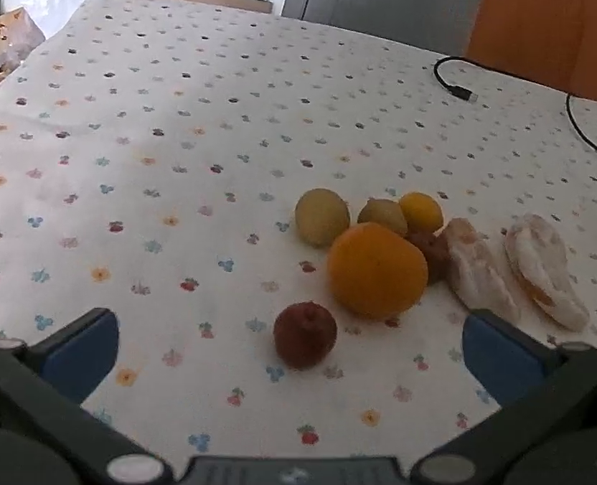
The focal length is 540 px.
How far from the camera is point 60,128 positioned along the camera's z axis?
0.275 metres

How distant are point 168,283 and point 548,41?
75.6 cm

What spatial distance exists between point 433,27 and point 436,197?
1568 millimetres

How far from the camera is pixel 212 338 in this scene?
0.201m

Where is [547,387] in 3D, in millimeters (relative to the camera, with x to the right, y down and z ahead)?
(41, 25, 80)

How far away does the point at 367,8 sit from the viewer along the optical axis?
1.626m

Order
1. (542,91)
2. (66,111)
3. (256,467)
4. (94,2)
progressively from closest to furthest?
(256,467) < (66,111) < (94,2) < (542,91)

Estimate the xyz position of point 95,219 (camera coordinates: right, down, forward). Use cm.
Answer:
(-9.2, -0.9, 23.1)

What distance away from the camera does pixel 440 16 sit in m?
1.649

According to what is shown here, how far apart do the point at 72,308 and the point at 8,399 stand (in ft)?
0.404

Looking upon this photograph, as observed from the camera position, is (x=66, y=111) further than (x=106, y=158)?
Yes

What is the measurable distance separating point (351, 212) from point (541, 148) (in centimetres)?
24.4

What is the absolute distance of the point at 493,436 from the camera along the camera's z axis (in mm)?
69

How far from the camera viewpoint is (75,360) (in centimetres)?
10.9

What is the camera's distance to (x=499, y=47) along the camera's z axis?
27.28 inches

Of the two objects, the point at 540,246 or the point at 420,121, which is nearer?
the point at 540,246

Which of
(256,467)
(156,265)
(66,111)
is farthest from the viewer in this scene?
(66,111)

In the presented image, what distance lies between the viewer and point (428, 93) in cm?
45.3

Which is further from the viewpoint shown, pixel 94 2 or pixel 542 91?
pixel 542 91

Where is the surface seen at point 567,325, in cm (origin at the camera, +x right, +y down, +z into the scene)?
(13.9, 4.6, 25.1)

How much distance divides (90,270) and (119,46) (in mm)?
240

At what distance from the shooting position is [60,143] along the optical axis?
26.4 cm

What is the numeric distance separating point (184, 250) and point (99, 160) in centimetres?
7.7
